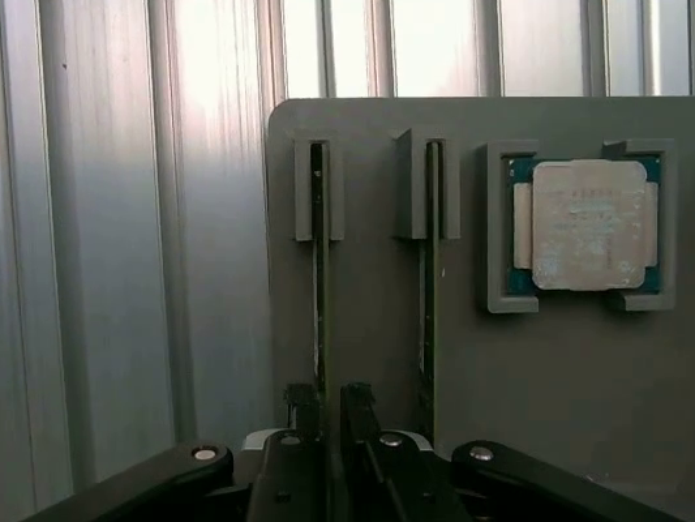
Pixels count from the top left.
1. I'm about to grab the square silver processor. How wide is it?
1: 8 centimetres 2: 4 centimetres
2: 4 centimetres
2. Range to the grey holder seen at x=661, y=148?
1: 8 centimetres 2: 17 centimetres 3: 74 centimetres 4: 36 centimetres
2: 17 centimetres
3. Depth of the square silver processor from the viewer?
1: 7 centimetres 2: 5 centimetres 3: 17 centimetres 4: 11 centimetres
3: 17 centimetres
